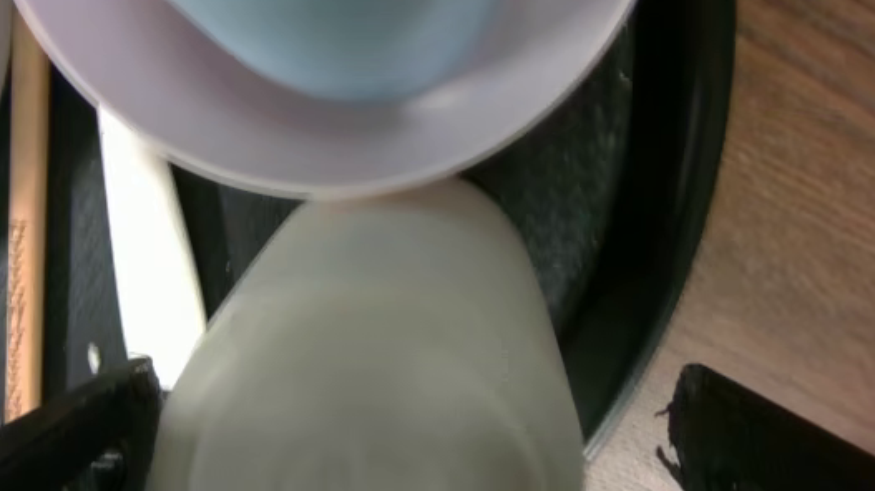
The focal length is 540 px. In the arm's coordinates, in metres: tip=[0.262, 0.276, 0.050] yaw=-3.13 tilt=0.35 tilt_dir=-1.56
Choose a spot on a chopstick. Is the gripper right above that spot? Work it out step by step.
Chopstick: pixel (30, 70)
Where the gripper would land: (414, 389)
Error right in the picture: about -0.100 m
Error up in the picture: about 0.062 m
Picture right, in the arm's axes = (cos(yaw), sin(yaw)) = (cos(-3.13), sin(-3.13)) = (-1.000, -0.012)
Picture up, in the arm's axes = (-sin(yaw), cos(yaw)) = (0.012, -1.000)
Move = error right * picture right + error up * picture up = -0.100 * (-1.000, -0.012) + 0.062 * (0.012, -1.000) = (0.101, -0.061) m
Target = tip + move = (0.262, 0.276) + (0.101, -0.061) = (0.363, 0.215) m
Distance to move = sqrt(0.101^2 + (-0.061)^2) = 0.118 m
Lined up (within 0.02 m)? 0.118 >= 0.02, so no
